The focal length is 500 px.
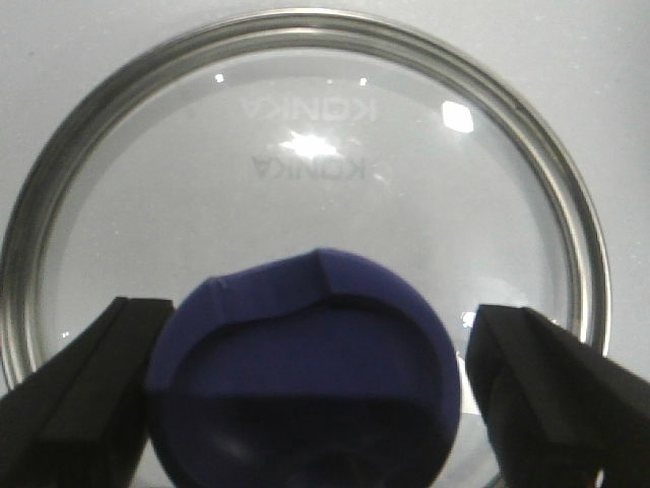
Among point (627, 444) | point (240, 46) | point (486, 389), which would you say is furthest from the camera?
point (240, 46)

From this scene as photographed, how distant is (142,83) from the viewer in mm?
145

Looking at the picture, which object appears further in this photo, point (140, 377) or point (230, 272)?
point (230, 272)

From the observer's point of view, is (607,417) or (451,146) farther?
(451,146)

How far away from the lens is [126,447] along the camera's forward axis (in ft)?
0.249

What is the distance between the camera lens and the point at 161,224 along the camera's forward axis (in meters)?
0.152

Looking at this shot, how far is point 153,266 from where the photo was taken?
153 mm

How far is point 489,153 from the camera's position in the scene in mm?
152

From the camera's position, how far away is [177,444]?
7.9 centimetres

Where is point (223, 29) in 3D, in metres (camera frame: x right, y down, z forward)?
(-0.029, -0.055, 0.143)

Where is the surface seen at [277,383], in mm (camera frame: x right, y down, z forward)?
(-8, 27, 84)

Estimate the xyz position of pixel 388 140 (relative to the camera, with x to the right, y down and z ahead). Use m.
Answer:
(0.019, -0.024, 0.151)

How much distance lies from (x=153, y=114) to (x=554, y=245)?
12.8cm

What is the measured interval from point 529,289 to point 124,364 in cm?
12.2

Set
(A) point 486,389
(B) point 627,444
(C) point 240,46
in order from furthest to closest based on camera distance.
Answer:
(C) point 240,46 > (A) point 486,389 > (B) point 627,444

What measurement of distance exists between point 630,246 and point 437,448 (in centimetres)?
10.8

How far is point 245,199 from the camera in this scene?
0.151 metres

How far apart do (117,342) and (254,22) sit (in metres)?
0.097

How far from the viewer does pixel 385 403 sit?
8.6cm

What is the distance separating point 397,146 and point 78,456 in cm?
11.4

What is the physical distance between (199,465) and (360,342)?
32 mm

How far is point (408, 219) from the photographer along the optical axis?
0.153 meters

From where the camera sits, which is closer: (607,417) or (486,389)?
(607,417)
